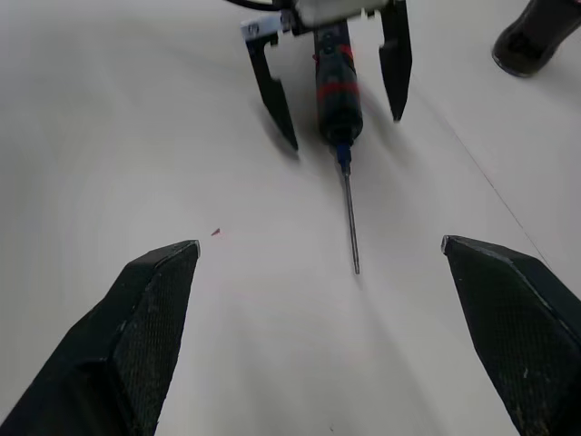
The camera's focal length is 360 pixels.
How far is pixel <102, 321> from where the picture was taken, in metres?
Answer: Approximately 0.061 m.
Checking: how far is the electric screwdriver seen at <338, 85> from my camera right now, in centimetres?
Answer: Roughly 27.9 cm.
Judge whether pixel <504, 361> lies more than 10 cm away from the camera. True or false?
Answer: false
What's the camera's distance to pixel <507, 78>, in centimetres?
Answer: Its depth is about 40.6 cm.
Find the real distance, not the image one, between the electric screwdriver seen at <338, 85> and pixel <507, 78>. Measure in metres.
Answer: Straight line: 0.255 m.
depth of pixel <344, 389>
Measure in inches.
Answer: The camera is 8.1 in from pixel <344, 389>.
